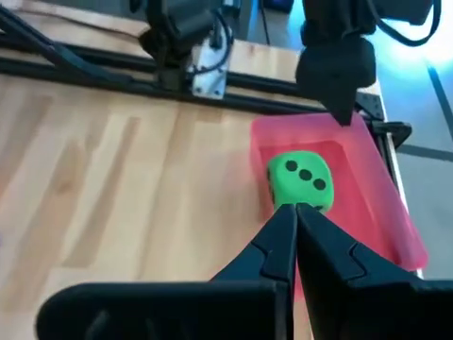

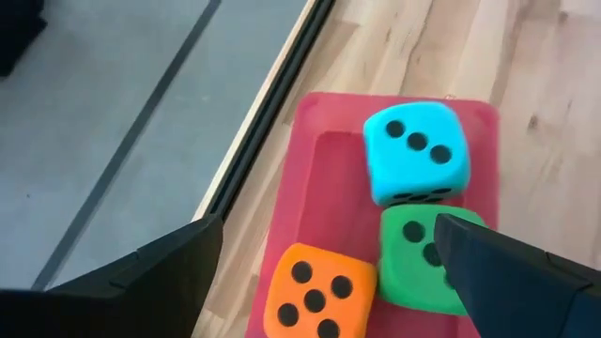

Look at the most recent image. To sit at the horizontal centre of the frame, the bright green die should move left.
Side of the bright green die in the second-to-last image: right.
